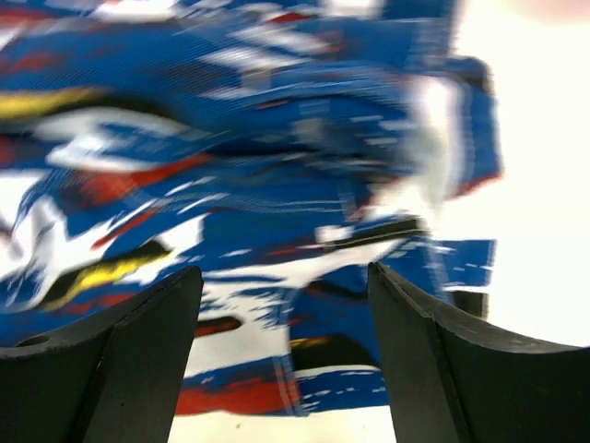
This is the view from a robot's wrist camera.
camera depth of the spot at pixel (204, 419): 253 millimetres
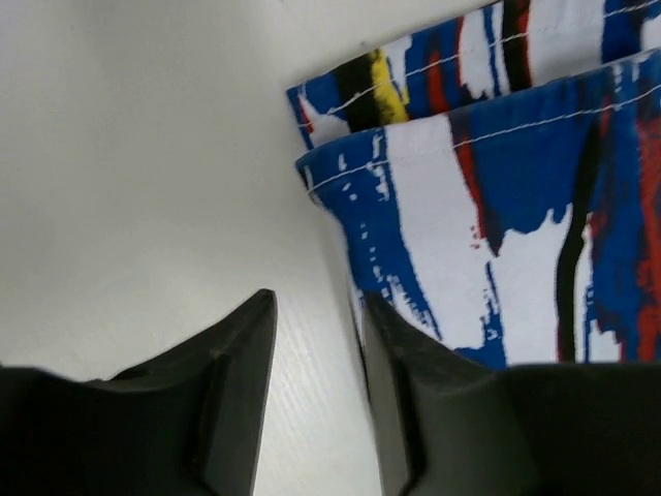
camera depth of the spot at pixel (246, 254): 199 millimetres
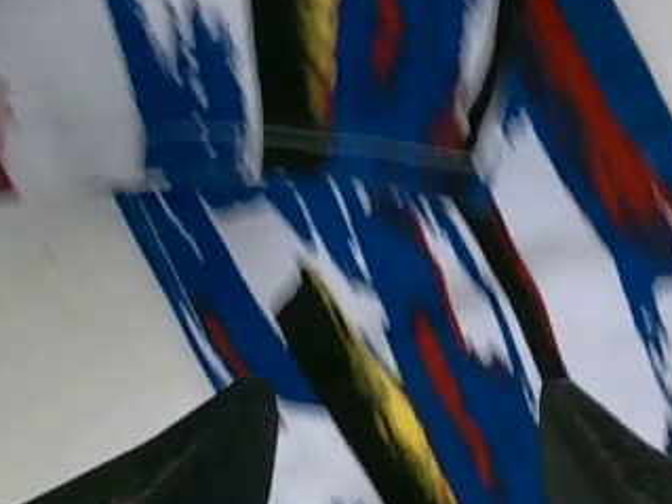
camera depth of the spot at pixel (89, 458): 268 millimetres
